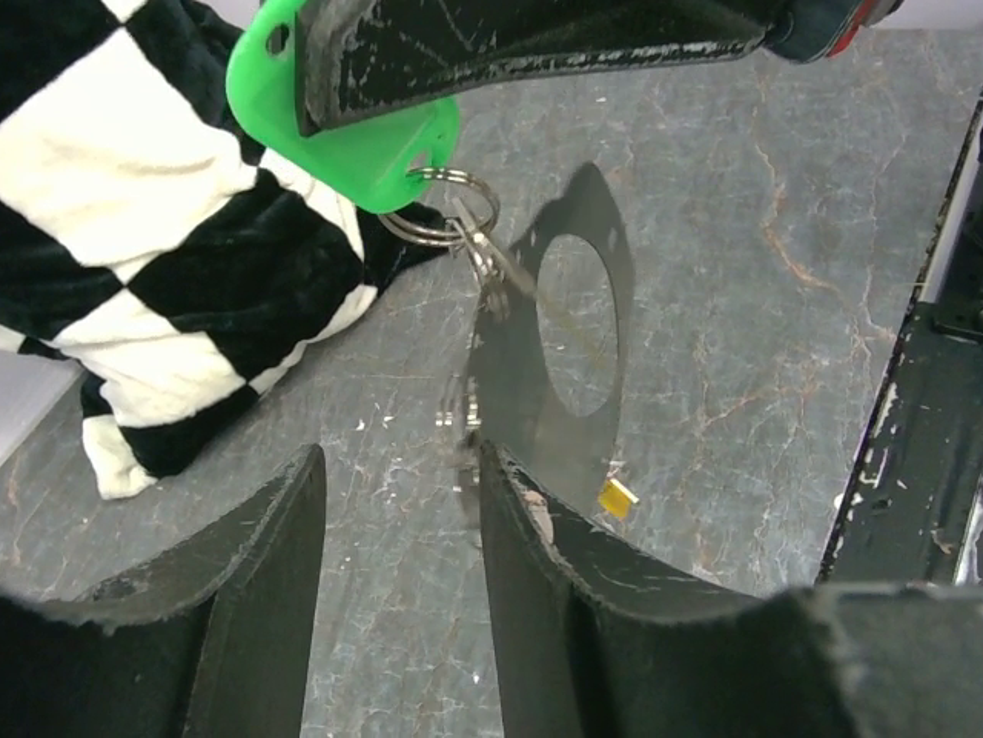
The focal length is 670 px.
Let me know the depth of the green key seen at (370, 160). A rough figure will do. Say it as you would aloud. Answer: Four inches
